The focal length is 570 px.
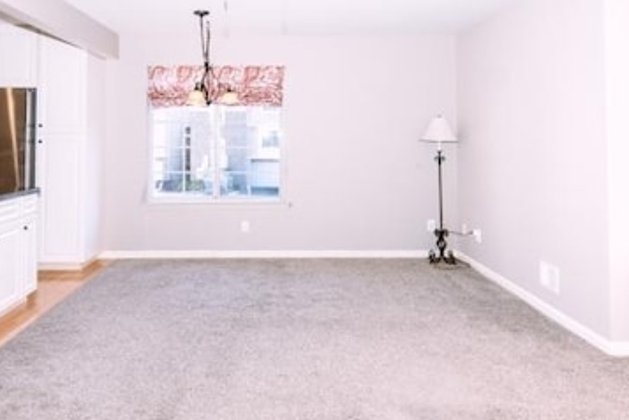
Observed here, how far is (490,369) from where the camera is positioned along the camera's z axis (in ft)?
11.0

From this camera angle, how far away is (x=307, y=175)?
7051 mm

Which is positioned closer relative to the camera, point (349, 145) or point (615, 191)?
point (615, 191)

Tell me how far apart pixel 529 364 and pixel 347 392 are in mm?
1189

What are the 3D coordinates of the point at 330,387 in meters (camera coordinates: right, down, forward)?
(0.08, 0.95, 3.02)

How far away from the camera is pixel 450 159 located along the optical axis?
7.17m

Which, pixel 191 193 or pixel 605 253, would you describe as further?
pixel 191 193

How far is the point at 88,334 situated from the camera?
12.4 feet

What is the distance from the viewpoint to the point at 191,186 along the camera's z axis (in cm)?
705

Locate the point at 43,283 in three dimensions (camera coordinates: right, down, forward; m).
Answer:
(-2.68, 0.72, 5.34)

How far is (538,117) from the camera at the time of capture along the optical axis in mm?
4816

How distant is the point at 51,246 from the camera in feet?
19.3

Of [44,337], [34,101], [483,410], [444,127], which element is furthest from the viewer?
[444,127]

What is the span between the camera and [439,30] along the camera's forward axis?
6.80 metres

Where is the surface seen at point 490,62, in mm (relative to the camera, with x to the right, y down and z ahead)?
(1682, -1412, 5978)

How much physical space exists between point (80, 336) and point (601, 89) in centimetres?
371

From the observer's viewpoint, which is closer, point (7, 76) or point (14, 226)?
point (14, 226)

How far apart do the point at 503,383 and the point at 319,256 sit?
402cm

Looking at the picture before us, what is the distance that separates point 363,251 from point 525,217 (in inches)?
93.2

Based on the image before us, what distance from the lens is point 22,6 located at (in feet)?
13.1

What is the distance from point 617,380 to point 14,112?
485cm

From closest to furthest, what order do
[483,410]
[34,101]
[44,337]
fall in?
1. [483,410]
2. [44,337]
3. [34,101]

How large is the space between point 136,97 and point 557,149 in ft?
15.1
